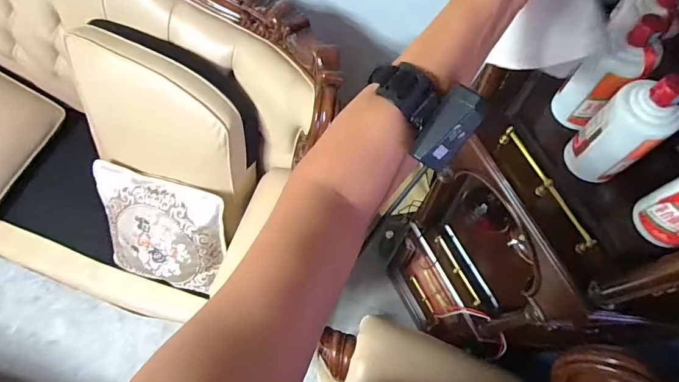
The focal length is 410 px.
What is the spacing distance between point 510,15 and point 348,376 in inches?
36.84

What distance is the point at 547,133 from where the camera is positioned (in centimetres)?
71.3

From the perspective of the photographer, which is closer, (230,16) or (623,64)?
(623,64)

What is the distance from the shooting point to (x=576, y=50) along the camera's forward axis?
1.427 feet

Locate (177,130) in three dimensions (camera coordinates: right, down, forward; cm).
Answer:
(-66.9, -24.8, 168.8)

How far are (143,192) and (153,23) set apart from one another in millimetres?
492

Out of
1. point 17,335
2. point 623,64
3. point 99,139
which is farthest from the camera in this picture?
point 17,335

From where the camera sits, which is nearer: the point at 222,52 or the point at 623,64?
the point at 623,64

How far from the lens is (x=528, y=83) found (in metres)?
0.687

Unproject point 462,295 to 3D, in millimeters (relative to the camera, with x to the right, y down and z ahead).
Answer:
(329, 277, 1089)

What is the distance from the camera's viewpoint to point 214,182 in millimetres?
1212

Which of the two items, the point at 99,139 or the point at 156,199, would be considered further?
the point at 99,139

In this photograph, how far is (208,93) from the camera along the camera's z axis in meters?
1.123

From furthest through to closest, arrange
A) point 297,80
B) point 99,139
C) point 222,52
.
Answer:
point 99,139 → point 222,52 → point 297,80

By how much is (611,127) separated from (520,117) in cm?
18.7

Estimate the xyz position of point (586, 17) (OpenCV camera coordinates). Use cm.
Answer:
(25.2, -17.7, 41.6)

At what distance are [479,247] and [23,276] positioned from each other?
5.979 feet

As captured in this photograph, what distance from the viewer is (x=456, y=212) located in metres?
1.159

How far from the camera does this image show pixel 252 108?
1.226 m

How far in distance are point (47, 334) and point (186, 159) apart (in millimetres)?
943

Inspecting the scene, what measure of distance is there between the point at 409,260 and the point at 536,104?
969 millimetres

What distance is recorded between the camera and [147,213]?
1.258 m

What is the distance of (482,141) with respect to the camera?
642 millimetres
